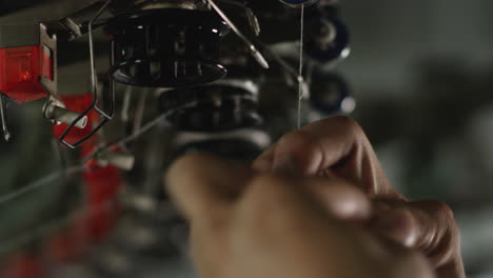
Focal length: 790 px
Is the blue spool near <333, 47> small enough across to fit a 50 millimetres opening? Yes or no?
yes

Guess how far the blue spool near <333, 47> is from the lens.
around 41.3 centimetres

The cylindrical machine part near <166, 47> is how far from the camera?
around 29.6 centimetres

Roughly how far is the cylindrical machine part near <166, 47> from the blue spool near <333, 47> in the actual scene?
around 13.9 centimetres

